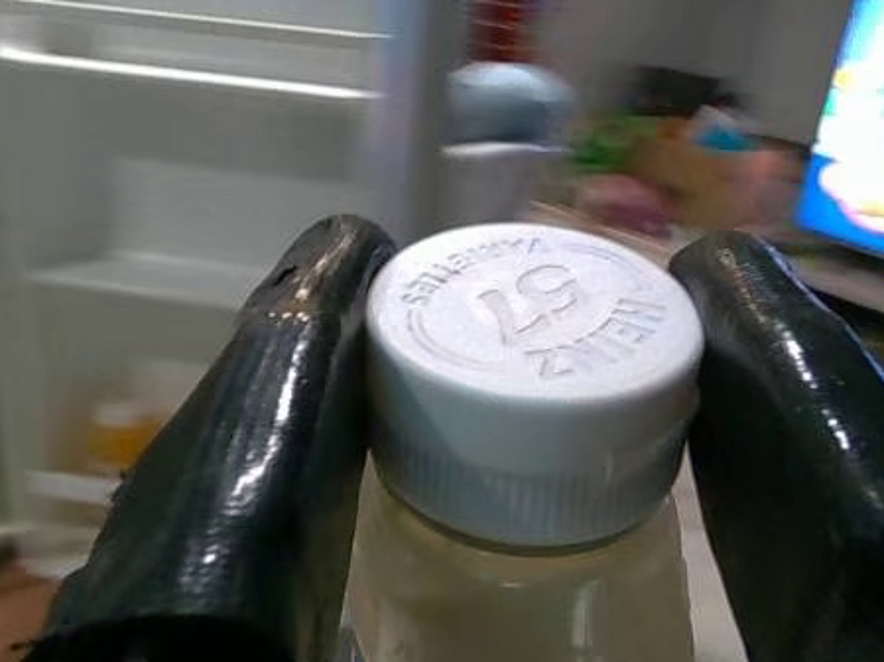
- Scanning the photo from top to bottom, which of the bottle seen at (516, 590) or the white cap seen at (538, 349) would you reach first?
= the white cap
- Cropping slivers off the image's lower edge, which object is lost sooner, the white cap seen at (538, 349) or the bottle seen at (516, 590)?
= the bottle
